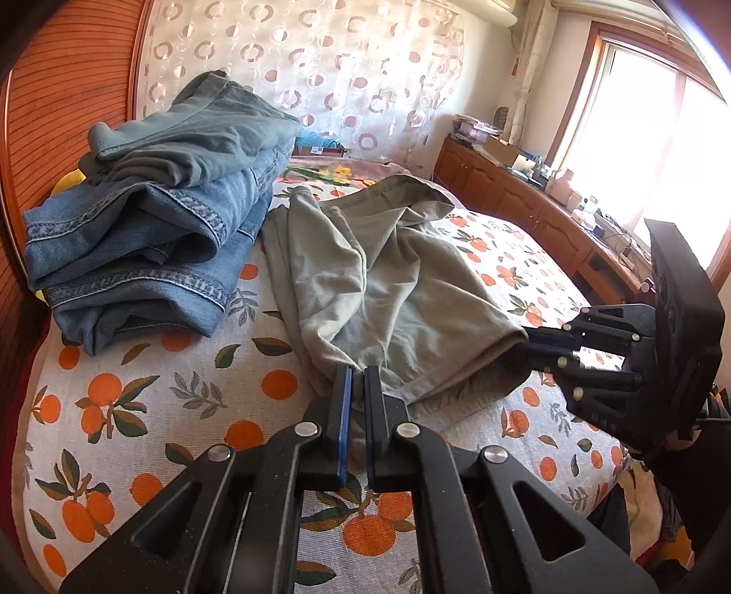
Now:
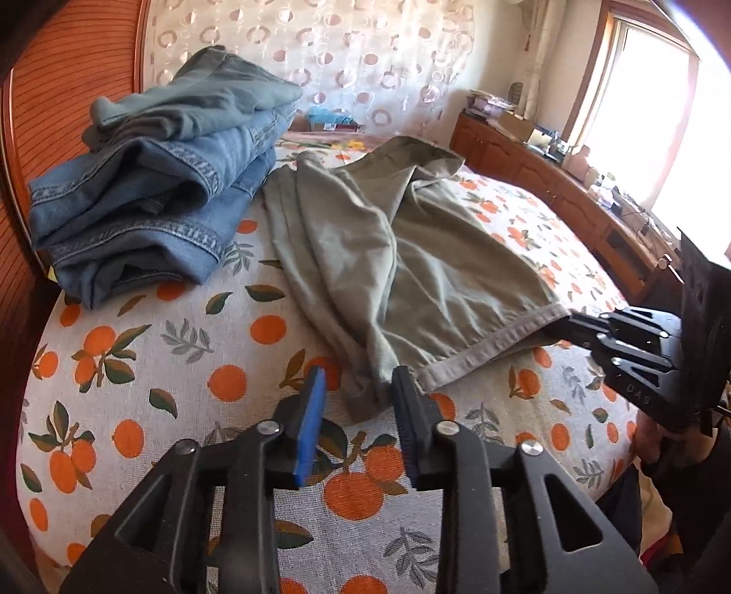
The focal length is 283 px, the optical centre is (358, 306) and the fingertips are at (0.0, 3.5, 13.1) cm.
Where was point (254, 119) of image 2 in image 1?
[257, 159]
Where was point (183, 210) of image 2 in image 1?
[189, 260]
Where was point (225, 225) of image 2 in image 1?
[230, 273]
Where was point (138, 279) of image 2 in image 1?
[142, 327]
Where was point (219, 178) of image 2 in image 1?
[227, 230]
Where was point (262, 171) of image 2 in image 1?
[262, 212]
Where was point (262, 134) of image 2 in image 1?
[265, 175]
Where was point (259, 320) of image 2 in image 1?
[269, 375]
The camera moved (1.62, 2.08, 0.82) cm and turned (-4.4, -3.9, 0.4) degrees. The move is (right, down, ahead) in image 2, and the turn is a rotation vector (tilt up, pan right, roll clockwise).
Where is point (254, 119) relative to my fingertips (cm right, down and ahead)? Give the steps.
In image 1: (257, 159)
Lens distortion: too large to triangulate
Depth by eye ≈ 18.0 cm
Right of the camera ≈ -8.4 cm
Down from the camera ≈ -15.1 cm
Offset = (right, down, depth) - fingertips = (-8.4, -15.1, 18.0) - (0.0, 3.5, 13.1) = (-8.4, -18.6, 4.9) cm
Between the fingers? no
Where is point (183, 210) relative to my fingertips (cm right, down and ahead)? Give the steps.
In image 1: (189, 260)
Lens distortion: too large to triangulate
Depth by eye ≈ 14.4 cm
Right of the camera ≈ -10.9 cm
Down from the camera ≈ -6.0 cm
Offset = (right, down, depth) - fingertips = (-10.9, -6.0, 14.4) - (0.0, 3.5, 13.1) = (-10.9, -9.5, 1.3) cm
Between the fingers? no
